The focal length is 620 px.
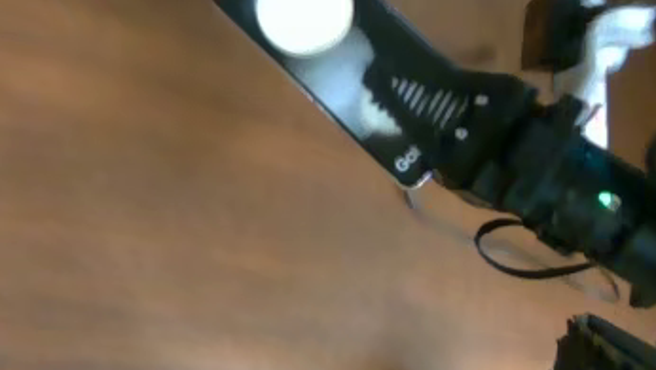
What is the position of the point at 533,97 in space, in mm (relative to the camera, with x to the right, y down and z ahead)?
(104, -45, 319)

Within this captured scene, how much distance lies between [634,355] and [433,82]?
0.26 meters

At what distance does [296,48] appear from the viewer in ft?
1.09

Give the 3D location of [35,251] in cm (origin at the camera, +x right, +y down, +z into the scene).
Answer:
(-19.2, 4.3, 39.4)

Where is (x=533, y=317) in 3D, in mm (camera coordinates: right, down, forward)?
(212, 136, 671)

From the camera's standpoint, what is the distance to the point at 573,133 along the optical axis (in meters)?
0.30

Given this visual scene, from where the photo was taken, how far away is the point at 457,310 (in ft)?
2.00

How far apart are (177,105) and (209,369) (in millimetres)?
196

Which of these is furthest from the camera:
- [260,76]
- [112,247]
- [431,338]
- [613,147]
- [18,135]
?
[613,147]

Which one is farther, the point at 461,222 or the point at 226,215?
the point at 461,222

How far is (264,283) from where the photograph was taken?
1.608 feet

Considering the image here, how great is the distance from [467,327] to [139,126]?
368 mm

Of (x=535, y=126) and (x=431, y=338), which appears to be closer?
(x=535, y=126)

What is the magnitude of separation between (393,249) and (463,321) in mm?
110

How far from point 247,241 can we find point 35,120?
18.1 centimetres

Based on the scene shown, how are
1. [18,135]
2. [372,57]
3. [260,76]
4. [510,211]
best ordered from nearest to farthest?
[510,211] < [372,57] < [18,135] < [260,76]

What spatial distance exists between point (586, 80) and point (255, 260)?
10.86 inches

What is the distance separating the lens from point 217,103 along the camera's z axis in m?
0.47

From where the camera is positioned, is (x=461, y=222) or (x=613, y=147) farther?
(x=613, y=147)

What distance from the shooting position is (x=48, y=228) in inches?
15.70

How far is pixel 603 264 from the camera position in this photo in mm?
336

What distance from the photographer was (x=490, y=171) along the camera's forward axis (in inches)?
12.42

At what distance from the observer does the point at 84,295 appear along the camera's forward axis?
1.346 ft
